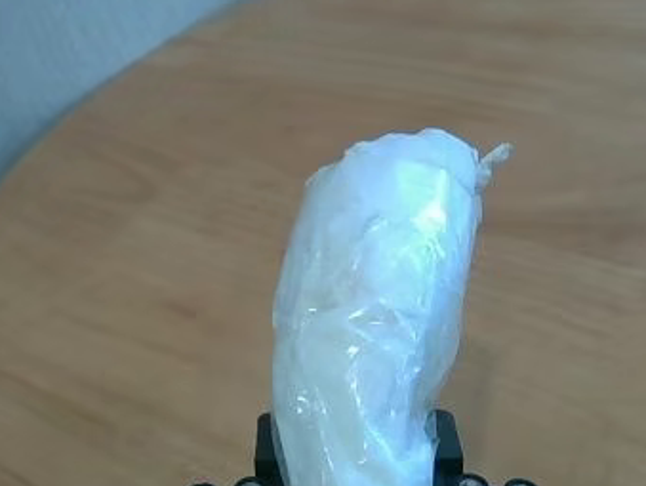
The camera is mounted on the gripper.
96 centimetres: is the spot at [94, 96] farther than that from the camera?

no

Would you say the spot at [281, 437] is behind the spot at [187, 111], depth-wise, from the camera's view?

no

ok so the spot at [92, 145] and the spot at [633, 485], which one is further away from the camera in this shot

spot at [92, 145]

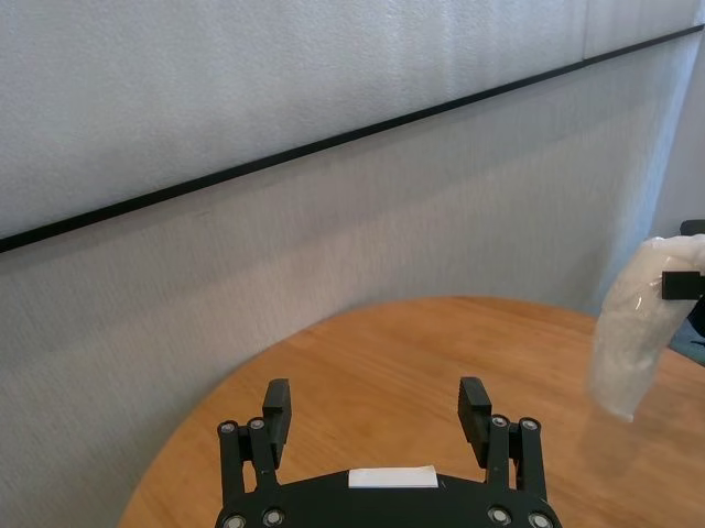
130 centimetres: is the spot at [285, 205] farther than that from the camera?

no

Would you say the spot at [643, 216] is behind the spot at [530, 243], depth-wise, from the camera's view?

yes

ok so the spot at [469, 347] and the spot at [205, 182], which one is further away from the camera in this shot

spot at [469, 347]

